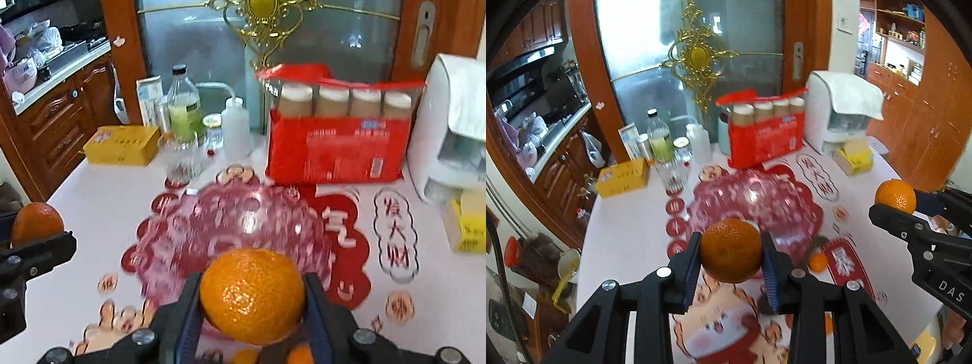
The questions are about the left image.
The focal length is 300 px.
Compared to 2 centimetres, is the bright tangerine at <253, 295> wider? (Y/N) -> Y
What's the z-distance of the fruit at <36, 224> from the camera? Answer in cm. -> 13.9 centimetres
